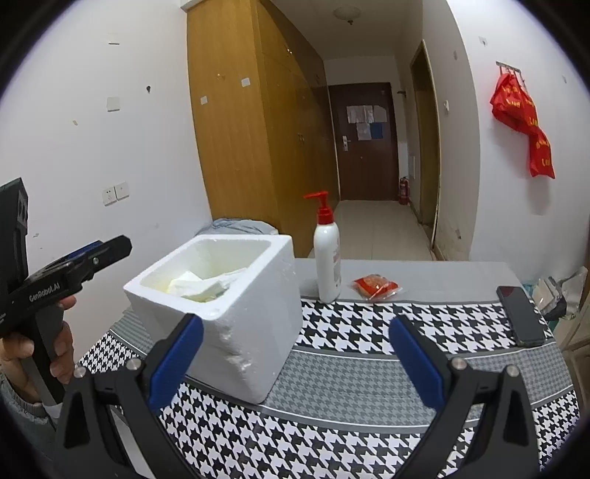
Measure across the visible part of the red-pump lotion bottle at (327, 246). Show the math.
True span ≈ 4.6 cm
Edge pixels: (313, 248), (339, 245)
Span in pixels = √((339 - 313)² + (248 - 245)²) = 26 px
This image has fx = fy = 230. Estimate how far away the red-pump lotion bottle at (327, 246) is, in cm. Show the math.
Distance from the camera = focal length · true span / span in pixels = 230 · 4.6 / 26 = 40.7 cm
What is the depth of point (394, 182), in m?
3.427
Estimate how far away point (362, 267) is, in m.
0.506
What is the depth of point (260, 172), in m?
1.428
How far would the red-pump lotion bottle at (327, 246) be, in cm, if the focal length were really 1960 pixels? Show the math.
Distance from the camera = focal length · true span / span in pixels = 1960 · 4.6 / 26 = 346.8 cm
